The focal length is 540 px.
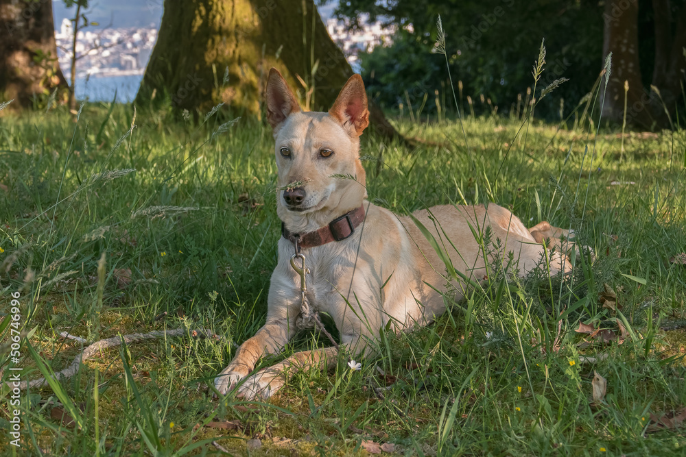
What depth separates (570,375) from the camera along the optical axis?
6.48ft

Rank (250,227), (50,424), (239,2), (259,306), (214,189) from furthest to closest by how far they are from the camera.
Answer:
(239,2), (214,189), (250,227), (259,306), (50,424)

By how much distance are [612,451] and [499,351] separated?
577 millimetres

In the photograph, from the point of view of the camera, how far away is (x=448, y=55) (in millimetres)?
14898

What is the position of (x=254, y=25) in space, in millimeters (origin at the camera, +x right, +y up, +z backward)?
(-1064, 2450, -6520)

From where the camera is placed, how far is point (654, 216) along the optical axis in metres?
3.36

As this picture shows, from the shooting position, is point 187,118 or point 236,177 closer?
point 187,118

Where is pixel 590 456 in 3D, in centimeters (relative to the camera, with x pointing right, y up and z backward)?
(86, -79, -187)

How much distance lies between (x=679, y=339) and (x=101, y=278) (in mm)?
2635

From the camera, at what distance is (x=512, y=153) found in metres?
6.50

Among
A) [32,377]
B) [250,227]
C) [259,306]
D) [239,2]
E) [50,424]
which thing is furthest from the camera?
[239,2]

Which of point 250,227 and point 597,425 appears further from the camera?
point 250,227

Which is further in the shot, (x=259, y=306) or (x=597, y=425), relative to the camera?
(x=259, y=306)

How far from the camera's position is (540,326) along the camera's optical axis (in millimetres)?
2281

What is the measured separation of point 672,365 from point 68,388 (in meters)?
2.56

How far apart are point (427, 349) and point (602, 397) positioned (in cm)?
71

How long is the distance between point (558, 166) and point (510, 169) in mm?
419

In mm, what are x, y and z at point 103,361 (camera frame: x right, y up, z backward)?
(-1108, -617, -2504)

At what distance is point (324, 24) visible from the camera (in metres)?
7.11

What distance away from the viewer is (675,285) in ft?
9.47

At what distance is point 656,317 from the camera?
2846mm

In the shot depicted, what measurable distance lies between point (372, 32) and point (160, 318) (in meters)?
16.0

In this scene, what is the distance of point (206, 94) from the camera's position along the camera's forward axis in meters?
6.39
